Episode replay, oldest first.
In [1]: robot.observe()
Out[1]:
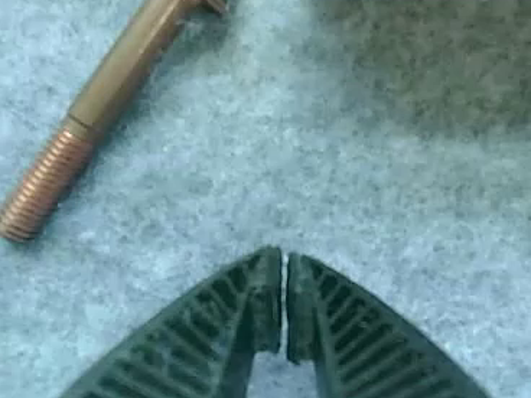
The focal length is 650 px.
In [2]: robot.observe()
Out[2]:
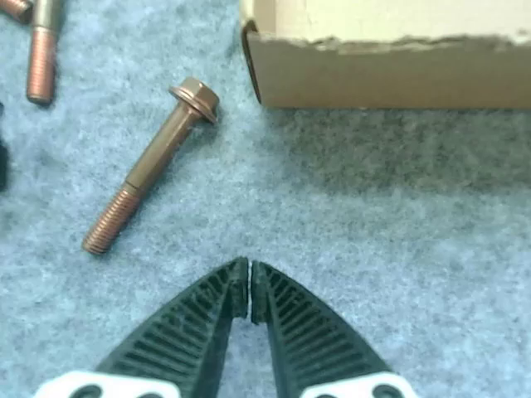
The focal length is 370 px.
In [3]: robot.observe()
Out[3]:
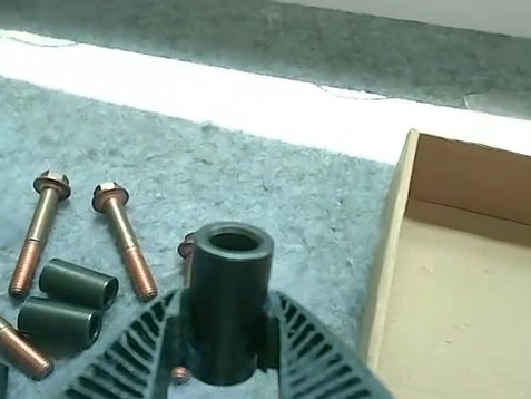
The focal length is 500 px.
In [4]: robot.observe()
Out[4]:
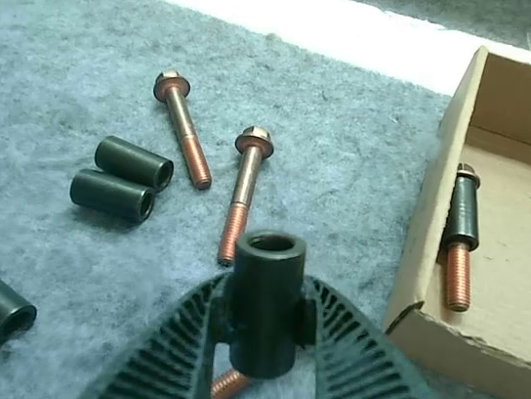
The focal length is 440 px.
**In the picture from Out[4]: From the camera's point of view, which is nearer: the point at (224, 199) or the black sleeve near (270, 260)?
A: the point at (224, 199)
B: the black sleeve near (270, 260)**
B

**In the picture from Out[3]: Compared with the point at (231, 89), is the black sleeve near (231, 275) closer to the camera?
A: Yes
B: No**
A

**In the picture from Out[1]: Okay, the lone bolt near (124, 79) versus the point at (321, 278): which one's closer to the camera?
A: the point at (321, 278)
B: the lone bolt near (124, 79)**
A

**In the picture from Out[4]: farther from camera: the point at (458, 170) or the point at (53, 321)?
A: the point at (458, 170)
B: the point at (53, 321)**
A

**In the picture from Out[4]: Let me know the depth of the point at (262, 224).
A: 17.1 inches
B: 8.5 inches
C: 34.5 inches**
B

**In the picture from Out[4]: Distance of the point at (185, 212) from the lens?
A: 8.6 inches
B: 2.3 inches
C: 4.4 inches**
A

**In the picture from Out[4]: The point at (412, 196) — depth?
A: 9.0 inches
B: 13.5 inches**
A

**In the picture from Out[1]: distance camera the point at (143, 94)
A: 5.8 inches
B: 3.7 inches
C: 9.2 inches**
A

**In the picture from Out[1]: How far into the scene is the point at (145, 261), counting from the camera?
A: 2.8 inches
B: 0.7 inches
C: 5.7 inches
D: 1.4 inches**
C

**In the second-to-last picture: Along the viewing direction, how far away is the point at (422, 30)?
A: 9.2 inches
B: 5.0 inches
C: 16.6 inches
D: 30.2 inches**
C

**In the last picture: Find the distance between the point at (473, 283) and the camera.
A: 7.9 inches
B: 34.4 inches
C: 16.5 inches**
A

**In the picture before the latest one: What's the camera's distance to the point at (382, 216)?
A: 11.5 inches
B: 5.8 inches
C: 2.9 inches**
A

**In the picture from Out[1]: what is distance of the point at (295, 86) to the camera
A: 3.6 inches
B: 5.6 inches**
B

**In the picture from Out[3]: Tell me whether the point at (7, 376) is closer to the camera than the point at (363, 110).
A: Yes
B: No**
A

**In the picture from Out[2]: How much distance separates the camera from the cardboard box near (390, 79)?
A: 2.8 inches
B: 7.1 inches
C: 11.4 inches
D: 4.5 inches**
D

